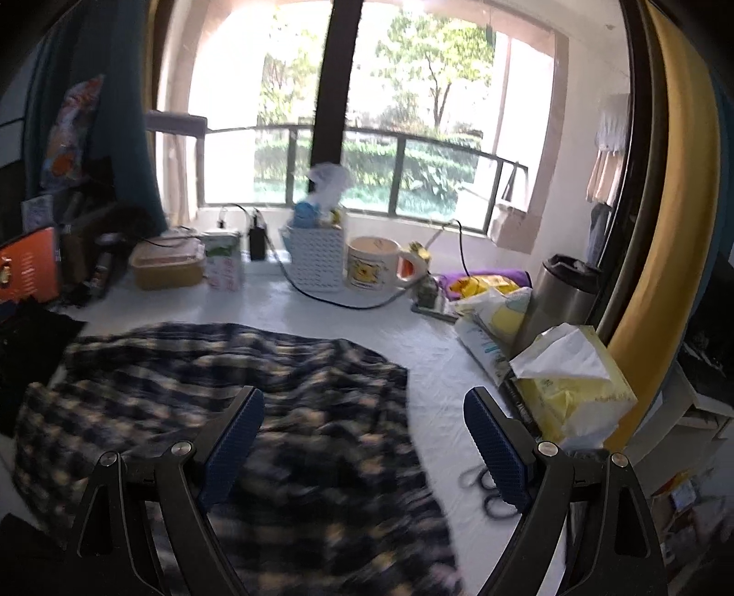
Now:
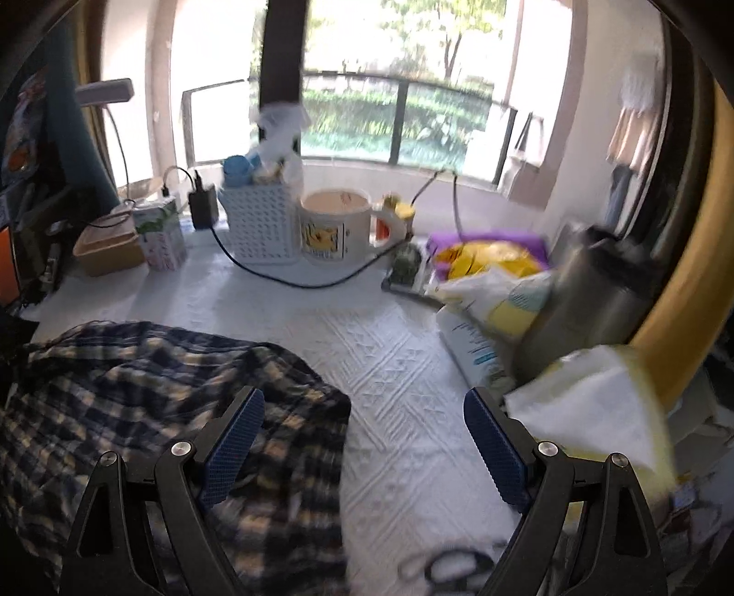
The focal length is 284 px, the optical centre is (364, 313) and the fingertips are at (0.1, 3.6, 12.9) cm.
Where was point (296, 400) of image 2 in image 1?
[375, 371]
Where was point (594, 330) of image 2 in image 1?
[561, 317]
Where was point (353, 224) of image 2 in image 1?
[389, 263]
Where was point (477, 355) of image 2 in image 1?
[486, 346]
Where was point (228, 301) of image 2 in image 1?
[294, 316]
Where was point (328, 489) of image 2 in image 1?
[403, 430]
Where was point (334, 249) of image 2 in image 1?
[374, 281]
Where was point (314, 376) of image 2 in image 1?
[382, 358]
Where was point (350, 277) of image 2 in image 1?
[388, 302]
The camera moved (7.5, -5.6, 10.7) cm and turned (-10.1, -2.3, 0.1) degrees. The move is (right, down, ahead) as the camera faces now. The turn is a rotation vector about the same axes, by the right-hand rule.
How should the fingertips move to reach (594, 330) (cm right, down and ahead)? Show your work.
Same point in image 1: (561, 317)
Lens distortion: too large to triangulate
Depth by eye: about 15.5 cm
Right of the camera: about 16.8 cm
Down from the camera: about 1.2 cm
From the fingertips = (right, down, depth) - fingertips = (16.8, 1.2, 15.5) - (0.1, 3.6, 12.9) = (16.7, -2.4, 2.6) cm
If I closed now, would that point be between the fingertips? no
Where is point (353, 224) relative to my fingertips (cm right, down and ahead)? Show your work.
Same point in image 1: (389, 263)
Lens distortion: small
With the camera's turn undone = (389, 263) rotated by (10.1, 2.3, -0.1) degrees = (402, 209)
Shift in x = 402 - 353 = 49 px
Pixels from centre = 402 - 364 = 38 px
Depth = (focal length * move right - pixels from centre * move ahead) / shift = (284 * 7.5 - 38 * 10.7) / 49 = (2130 - 406.6) / 49 = 1723.4 / 49 = 35.2 cm
Right of the camera: about -1.4 cm
Down from the camera: about -11.5 cm
From the fingertips = (right, down, depth) - fingertips = (-1.4, -11.5, 35.2) - (0.1, 3.6, 12.9) = (-1.5, -15.1, 22.3) cm
If I closed now, would that point be between the fingertips? no
